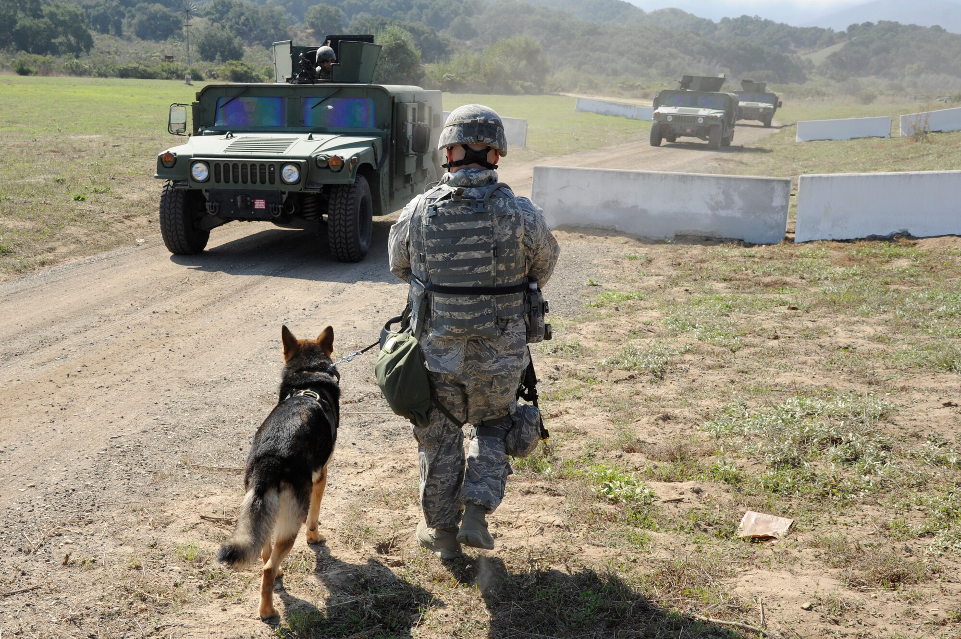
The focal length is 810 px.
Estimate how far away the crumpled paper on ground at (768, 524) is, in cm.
340.8
